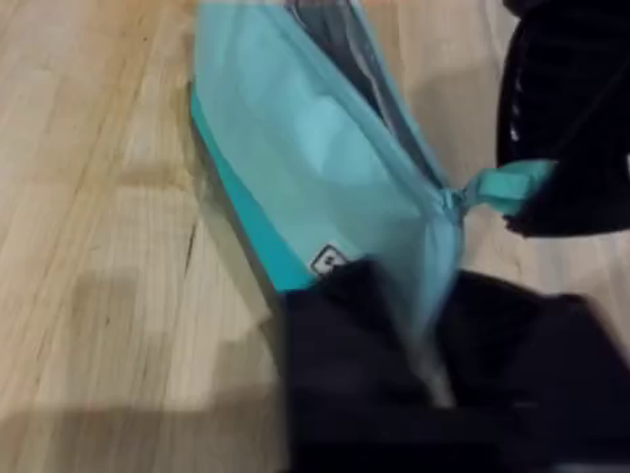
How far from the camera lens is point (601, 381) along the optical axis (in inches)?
4.93

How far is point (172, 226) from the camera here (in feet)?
0.87

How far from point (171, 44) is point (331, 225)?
20.4 cm

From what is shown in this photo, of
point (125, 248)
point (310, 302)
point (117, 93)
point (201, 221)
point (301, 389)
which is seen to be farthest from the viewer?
point (117, 93)

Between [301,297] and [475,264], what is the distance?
0.19 meters

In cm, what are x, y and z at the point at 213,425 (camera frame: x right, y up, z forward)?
(-4.9, -9.0, 22.5)

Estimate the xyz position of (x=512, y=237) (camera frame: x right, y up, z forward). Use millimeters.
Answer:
(134, -1, 332)

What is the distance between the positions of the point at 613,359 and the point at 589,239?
0.25m

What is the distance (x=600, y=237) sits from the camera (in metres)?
0.36

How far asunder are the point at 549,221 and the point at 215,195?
0.621 ft

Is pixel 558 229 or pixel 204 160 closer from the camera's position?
pixel 558 229

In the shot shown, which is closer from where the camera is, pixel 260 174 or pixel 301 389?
pixel 301 389

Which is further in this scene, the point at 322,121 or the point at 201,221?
the point at 201,221

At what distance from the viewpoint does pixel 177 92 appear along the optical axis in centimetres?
30.7

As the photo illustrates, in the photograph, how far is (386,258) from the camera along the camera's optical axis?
0.624 feet

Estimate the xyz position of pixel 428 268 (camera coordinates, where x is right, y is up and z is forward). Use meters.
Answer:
(0.042, -0.012, 0.179)

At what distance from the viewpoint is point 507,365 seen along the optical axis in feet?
0.44

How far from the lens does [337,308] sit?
0.519 ft

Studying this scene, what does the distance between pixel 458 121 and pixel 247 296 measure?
0.718 feet

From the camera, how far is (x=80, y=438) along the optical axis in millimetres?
207

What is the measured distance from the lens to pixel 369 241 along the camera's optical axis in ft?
0.64

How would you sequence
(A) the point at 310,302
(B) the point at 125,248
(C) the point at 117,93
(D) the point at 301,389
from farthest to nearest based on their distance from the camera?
1. (C) the point at 117,93
2. (B) the point at 125,248
3. (A) the point at 310,302
4. (D) the point at 301,389

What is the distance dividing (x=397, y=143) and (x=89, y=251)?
0.17 meters
